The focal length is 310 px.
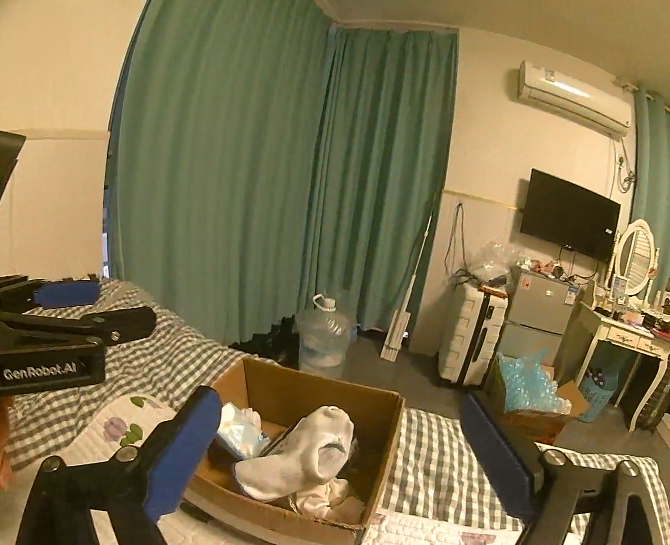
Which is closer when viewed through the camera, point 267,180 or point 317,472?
point 317,472

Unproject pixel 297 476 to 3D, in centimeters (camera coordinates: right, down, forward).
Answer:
(-3.5, 18.0, 23.0)

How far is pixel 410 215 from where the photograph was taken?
2062 millimetres

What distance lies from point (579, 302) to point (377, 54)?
7.484 feet

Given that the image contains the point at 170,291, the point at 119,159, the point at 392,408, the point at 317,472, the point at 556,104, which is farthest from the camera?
the point at 556,104

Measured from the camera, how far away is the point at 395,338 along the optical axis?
202.6cm

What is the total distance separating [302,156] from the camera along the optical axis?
6.488 ft

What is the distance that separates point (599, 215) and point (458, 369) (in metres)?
1.411

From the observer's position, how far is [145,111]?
0.841 metres

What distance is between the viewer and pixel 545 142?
157.2 cm

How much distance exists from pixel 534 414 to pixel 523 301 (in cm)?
63.6

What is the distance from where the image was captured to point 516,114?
162.1 cm

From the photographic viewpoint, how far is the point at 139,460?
0.194 feet

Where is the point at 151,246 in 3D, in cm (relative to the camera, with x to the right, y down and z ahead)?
(-71.6, -11.7, 105.5)

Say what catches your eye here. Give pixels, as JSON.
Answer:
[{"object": "box", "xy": [377, 458]}]

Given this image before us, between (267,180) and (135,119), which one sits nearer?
(135,119)

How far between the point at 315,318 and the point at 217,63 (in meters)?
1.381

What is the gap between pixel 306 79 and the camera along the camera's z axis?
1.755 meters
